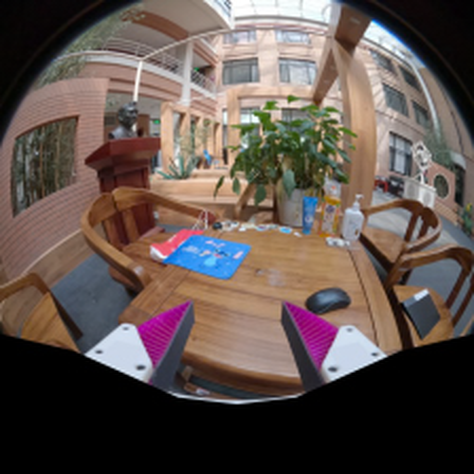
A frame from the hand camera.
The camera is 33 cm above the tabletop.
